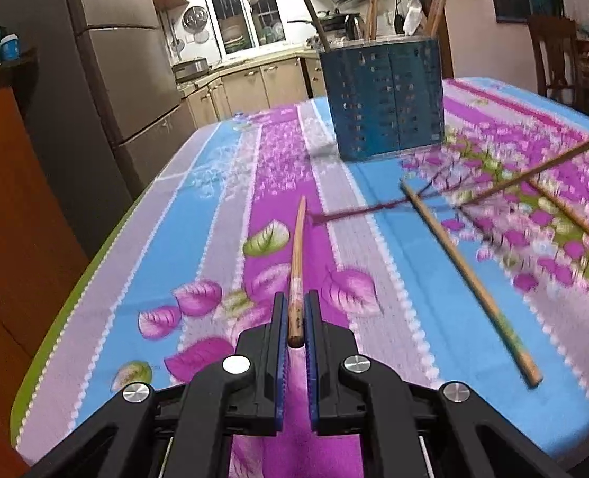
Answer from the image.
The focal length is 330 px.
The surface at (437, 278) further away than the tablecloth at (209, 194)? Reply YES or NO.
NO.

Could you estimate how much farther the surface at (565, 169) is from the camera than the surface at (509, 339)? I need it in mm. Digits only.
118

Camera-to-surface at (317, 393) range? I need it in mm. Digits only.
77

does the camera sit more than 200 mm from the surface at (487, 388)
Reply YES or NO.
NO.

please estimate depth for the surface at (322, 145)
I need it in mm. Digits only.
457

